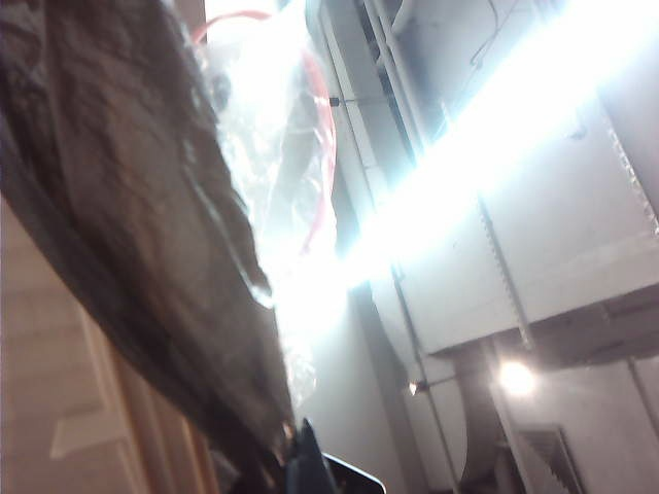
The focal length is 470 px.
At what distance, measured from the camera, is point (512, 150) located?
262.5cm

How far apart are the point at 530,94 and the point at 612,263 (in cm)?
92.7

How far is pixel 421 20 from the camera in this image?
176.27 inches

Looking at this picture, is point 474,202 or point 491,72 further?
point 491,72

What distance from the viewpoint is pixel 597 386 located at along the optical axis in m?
2.922

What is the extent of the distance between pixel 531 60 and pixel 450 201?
46.46 inches

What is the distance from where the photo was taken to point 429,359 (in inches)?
172.02

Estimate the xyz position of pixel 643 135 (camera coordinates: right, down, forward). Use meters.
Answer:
(1.226, -0.455, 1.888)

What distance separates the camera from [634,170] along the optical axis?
191.2 centimetres

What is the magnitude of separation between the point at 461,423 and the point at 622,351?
1.786m

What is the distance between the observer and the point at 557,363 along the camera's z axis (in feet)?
10.573

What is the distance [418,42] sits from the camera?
4.594 metres

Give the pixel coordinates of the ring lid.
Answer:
(321, 155)

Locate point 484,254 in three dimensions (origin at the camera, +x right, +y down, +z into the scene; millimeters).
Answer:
(971, 42, 3110)

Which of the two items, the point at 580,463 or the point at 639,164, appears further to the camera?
the point at 580,463

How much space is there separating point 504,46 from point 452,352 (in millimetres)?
2578

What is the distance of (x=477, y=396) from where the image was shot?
4.221 meters

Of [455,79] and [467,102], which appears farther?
[455,79]
